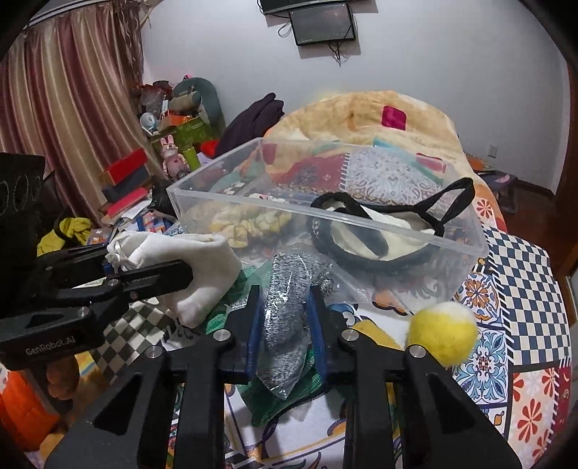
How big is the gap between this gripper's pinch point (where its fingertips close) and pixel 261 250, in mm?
63

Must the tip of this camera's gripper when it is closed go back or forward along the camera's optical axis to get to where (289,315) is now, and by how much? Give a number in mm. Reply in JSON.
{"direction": "back", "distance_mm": 28}

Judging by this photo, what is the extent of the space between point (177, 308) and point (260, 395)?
0.236ft

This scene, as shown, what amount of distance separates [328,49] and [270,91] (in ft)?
1.816

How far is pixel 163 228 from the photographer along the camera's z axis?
0.705 m

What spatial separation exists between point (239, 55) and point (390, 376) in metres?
1.896

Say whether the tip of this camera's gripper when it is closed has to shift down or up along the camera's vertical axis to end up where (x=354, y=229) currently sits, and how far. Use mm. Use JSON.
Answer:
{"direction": "up", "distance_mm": 42}

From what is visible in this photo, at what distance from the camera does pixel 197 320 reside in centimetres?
12.9

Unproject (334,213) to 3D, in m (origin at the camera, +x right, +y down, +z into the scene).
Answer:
(0.030, -0.015, 0.127)

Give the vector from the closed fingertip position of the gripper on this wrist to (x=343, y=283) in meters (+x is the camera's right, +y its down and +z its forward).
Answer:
(0.044, -0.004, 0.031)

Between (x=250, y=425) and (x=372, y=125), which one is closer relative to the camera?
(x=250, y=425)

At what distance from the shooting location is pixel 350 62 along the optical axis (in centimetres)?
106.9

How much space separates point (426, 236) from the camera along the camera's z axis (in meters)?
0.104

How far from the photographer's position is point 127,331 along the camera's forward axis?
0.507ft

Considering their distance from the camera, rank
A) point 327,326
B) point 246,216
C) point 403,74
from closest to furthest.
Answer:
point 327,326, point 246,216, point 403,74

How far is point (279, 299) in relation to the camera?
0.353 ft

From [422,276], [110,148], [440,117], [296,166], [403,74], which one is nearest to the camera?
[422,276]

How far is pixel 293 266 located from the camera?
0.125 meters

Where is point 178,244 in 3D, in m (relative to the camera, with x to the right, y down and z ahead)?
(-0.059, 0.002, 0.117)

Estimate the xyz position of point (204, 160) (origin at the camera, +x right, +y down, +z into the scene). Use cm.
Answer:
(-42.0, -42.7, 109.9)

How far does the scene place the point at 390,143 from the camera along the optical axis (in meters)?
0.514

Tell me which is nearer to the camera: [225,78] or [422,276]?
[422,276]

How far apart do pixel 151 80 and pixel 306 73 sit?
1.585 meters

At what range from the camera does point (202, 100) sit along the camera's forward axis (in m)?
1.447

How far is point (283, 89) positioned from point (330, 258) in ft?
5.416

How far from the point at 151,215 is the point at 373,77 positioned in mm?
1502

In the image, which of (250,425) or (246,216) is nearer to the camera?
(250,425)
